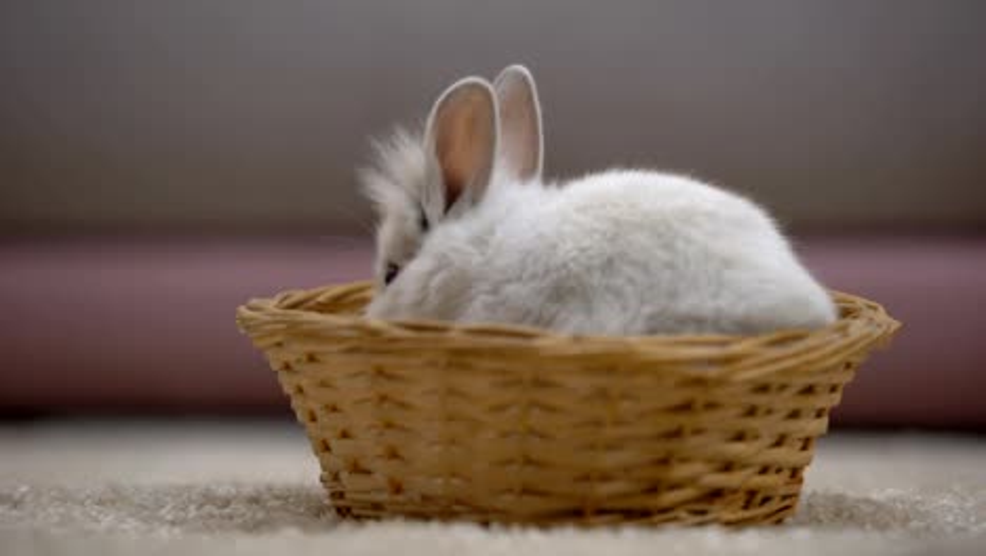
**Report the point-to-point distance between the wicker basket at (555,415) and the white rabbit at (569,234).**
Approximately 3.5 inches

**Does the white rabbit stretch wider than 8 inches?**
No

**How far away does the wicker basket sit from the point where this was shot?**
Approximately 26.6 inches

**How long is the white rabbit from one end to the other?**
Approximately 7.5 inches

